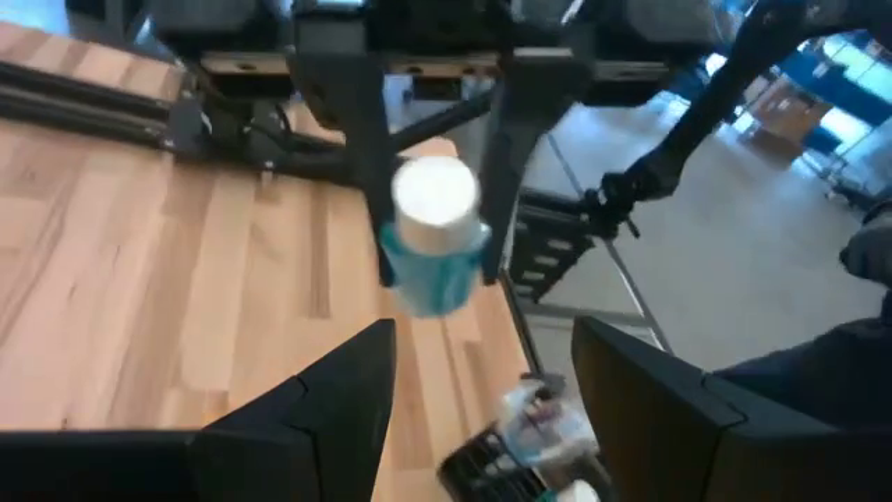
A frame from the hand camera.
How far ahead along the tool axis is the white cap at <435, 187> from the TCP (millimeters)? 21 millimeters ahead.
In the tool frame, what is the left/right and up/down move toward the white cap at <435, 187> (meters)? Move 0.014 meters left and 0.032 meters up.
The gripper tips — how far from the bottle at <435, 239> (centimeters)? It's 2.9 centimeters.
